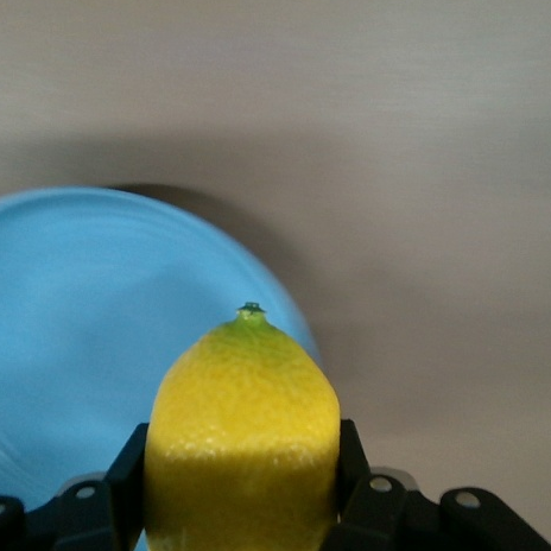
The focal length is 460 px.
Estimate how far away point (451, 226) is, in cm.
21.1
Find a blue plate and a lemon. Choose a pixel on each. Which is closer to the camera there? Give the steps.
Blue plate: pixel (48, 310), depth ≈ 22.7 cm
Lemon: pixel (242, 448), depth ≈ 12.4 cm
Comparison: 12.4 < 22.7
Closer: lemon
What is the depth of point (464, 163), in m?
0.20
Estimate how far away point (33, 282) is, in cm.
22.1
